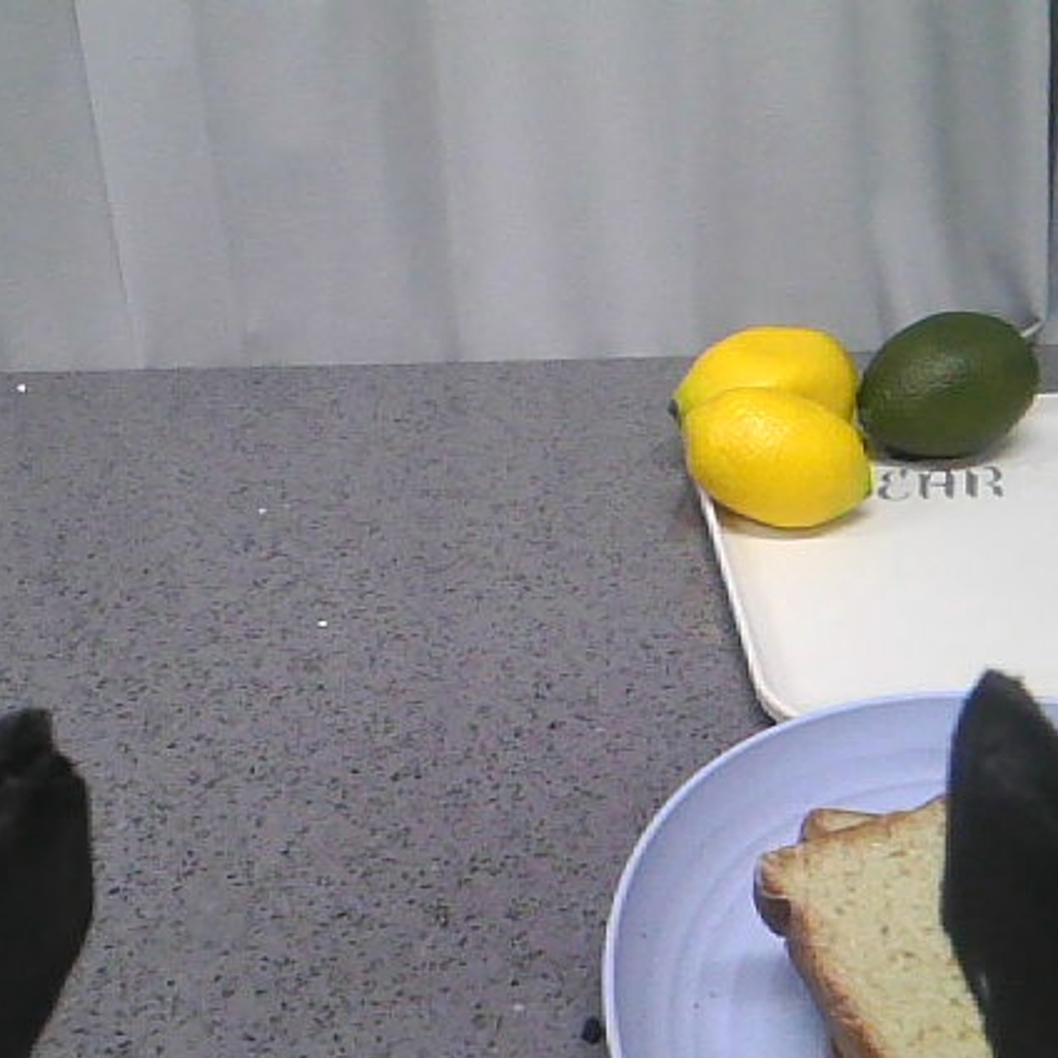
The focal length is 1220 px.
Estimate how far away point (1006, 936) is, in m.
0.09
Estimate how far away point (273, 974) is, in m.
0.33
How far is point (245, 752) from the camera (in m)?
0.41
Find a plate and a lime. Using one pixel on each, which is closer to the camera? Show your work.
Plate: at (707, 976), depth ≈ 31.4 cm
Lime: at (946, 383), depth ≈ 55.0 cm
Depths: 31.4 < 55.0
Closer: plate
